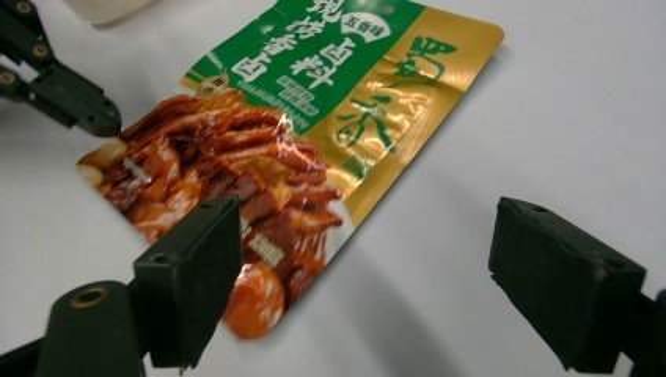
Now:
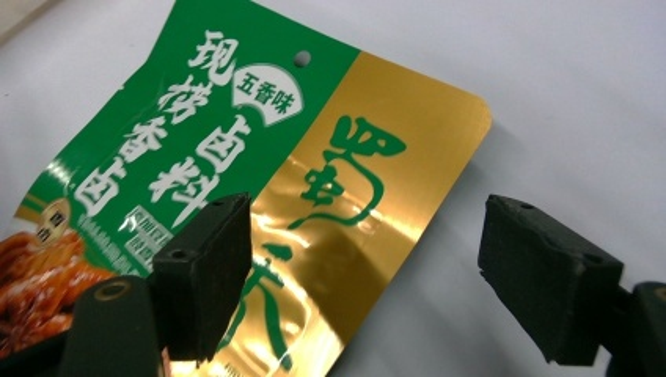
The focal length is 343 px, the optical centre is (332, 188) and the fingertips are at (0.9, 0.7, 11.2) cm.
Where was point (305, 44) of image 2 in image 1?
[390, 3]
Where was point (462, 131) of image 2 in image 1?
[488, 40]
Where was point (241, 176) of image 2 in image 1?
[351, 67]
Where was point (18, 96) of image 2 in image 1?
[167, 32]
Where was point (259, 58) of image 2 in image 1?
[360, 9]
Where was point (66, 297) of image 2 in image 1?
[233, 123]
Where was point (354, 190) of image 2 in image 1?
[426, 70]
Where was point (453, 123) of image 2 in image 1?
[481, 35]
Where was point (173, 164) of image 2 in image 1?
[305, 57]
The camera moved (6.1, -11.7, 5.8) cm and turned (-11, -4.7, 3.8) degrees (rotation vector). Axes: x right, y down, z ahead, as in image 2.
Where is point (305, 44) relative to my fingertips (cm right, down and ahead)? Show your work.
Match in image 1: (390, 3)
Lens distortion: small
Without the rotation = (390, 3) rotated by (11, 4.7, -3.8) degrees = (413, -103)
Parallax in y = -103 - 44 = -147 px
Pixels from centre = -103 - 188 = -291 px
Depth = (focal length × move down - pixels from centre × move ahead) / parallax = (343 × (-11.7) - (-291) × 5.8) / (-147) = (-4013.1 - (-1687.8)) / (-147) = -2325.3 / (-147) = 15.8 cm
Right of the camera = (x - centre x) × depth / focal length = (305 - 332) × 15.8 / 343 = -1.2 cm
Down from the camera = (y - centre y) × depth / focal length = (44 - 188) × 15.8 / 343 = -6.6 cm
From the fingertips = (right, down, depth) - fingertips = (-1.2, -6.6, 15.8) - (0.9, 0.7, 11.2) = (-2.1, -7.3, 4.6) cm
Between the fingers? no
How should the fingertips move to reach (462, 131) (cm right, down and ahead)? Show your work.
Match in image 1: (488, 40)
Lens distortion: small
Without the rotation = (488, 40) rotated by (11, 4.7, -3.8) degrees = (530, -69)
Parallax in y = -69 - 131 = -200 px
Pixels from centre = -69 - 188 = -257 px
Depth = (focal length × move down - pixels from centre × move ahead) / parallax = (343 × (-11.7) - (-257) × 5.8) / (-200) = (-4013.1 - (-1490.6)) / (-200) = -2522.5 / (-200) = 12.6 cm
Right of the camera = (x - centre x) × depth / focal length = (462 - 332) × 12.6 / 343 = 4.8 cm
Down from the camera = (y - centre y) × depth / focal length = (131 - 188) × 12.6 / 343 = -2.1 cm
From the fingertips = (right, down, depth) - fingertips = (4.8, -2.1, 12.6) - (0.9, 0.7, 11.2) = (3.9, -2.8, 1.4) cm
Between the fingers? no
